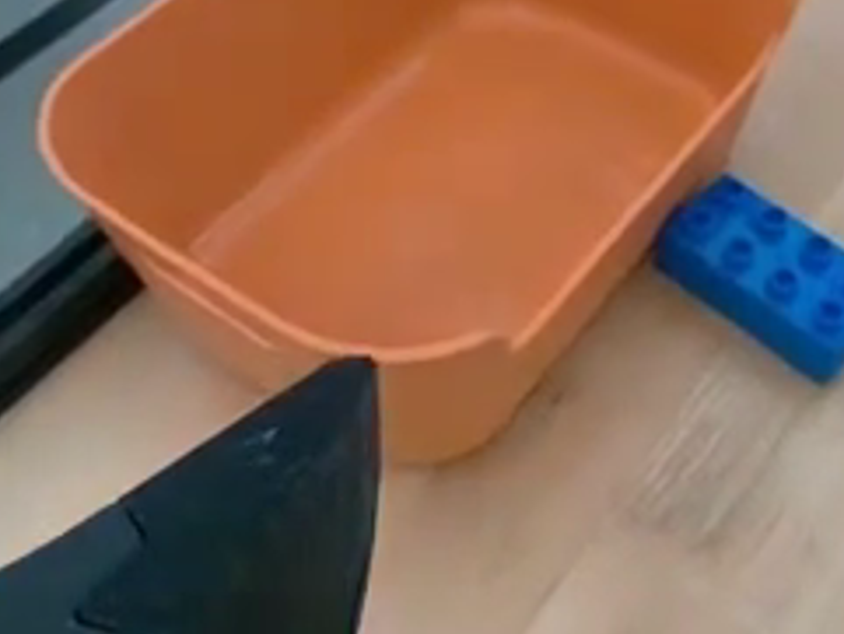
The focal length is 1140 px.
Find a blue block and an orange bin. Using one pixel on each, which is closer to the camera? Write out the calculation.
Blue block: pixel (779, 271), depth ≈ 32.6 cm
Orange bin: pixel (439, 141), depth ≈ 38.9 cm
Depths: 32.6 < 38.9
Closer to the camera: blue block
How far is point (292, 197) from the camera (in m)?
0.374
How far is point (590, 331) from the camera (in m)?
0.340
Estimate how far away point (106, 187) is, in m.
0.318
